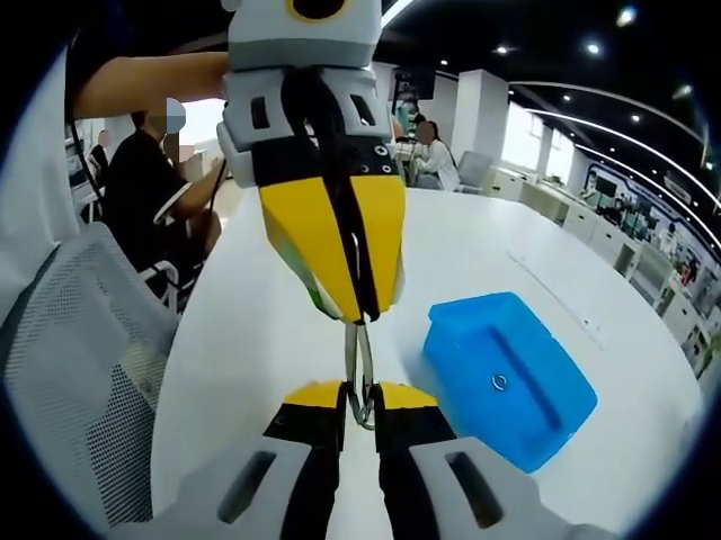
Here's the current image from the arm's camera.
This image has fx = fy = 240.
[INFO] the spot at (486, 126) or the spot at (418, 470) in front: spot at (418, 470)
[INFO] viewer distance to the spot at (454, 102) (metres): 3.611
[INFO] distance the spot at (343, 300) to the spot at (392, 371) (metres): 0.164
[INFO] real distance the spot at (168, 268) to the spot at (486, 126) (metres): 4.698
[INFO] the spot at (326, 393) / the spot at (454, 102) distance (metres): 5.332
